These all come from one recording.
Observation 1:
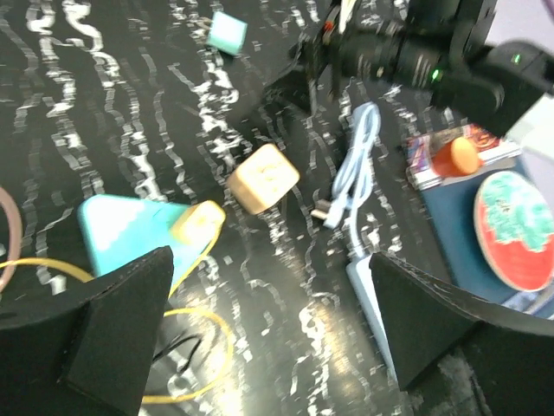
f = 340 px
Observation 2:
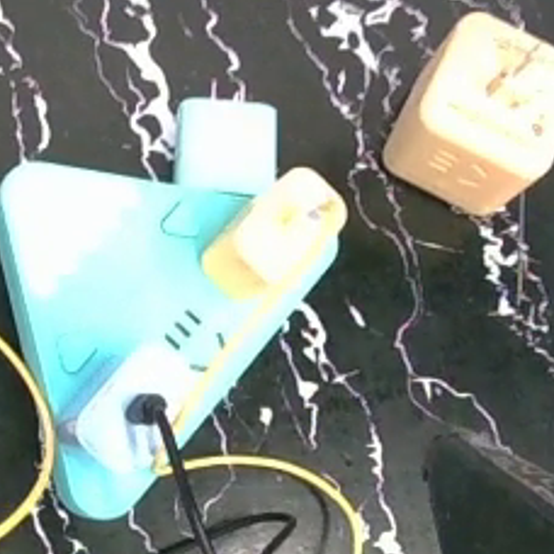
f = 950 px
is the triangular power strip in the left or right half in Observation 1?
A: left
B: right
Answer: A: left
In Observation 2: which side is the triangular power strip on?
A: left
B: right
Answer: A: left
